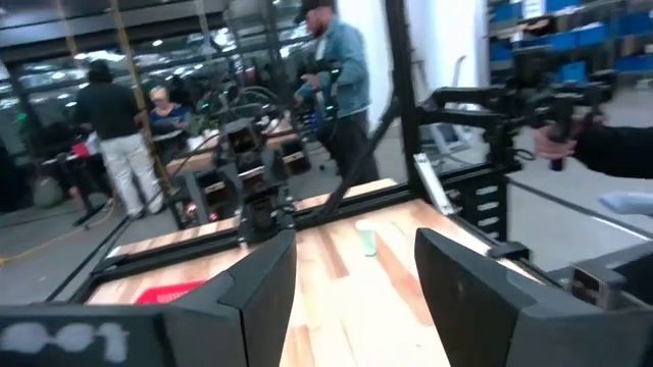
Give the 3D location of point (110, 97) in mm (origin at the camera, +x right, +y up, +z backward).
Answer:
(-2143, 884, -3212)

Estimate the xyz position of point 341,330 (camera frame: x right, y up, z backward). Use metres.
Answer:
(0.016, -0.187, -0.430)

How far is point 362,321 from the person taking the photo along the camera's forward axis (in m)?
0.440

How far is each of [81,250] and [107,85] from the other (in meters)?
1.607

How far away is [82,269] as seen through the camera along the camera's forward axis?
8.738 ft

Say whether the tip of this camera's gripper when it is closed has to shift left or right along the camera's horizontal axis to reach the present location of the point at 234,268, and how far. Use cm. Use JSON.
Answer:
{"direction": "left", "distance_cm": 3.2}

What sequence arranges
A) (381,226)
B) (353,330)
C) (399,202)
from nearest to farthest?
(353,330) < (381,226) < (399,202)

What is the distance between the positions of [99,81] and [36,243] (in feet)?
6.052

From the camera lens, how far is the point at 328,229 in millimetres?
720

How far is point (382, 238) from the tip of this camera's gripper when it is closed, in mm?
547

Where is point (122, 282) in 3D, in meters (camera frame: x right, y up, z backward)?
(-0.420, -0.195, -0.667)

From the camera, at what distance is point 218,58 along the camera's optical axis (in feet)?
12.892

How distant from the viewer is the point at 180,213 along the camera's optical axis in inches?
97.02

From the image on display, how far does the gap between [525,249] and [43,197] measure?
5.245 metres

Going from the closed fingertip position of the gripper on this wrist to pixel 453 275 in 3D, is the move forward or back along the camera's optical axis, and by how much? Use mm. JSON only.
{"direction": "back", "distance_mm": 31}

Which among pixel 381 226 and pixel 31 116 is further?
pixel 31 116

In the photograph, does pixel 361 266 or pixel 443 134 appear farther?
pixel 443 134

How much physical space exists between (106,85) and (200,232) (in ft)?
10.524

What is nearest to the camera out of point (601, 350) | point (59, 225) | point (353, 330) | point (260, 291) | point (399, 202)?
point (601, 350)

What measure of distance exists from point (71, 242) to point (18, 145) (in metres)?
1.661

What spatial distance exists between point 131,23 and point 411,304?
4.605 metres

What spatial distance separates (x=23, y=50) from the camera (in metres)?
3.718

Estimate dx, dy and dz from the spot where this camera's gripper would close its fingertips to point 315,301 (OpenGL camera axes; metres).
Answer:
(-0.030, -0.154, -0.391)

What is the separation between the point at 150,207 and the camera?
142.79 inches

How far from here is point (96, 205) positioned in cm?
395.2

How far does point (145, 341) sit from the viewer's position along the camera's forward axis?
0.117 feet

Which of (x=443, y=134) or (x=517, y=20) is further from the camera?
(x=517, y=20)
